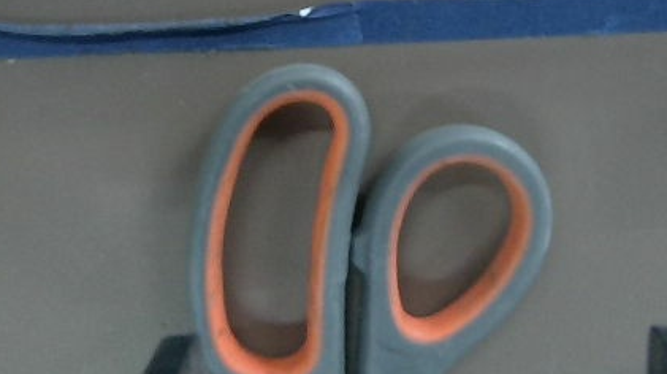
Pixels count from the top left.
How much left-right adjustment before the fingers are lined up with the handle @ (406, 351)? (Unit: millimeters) left 3 mm
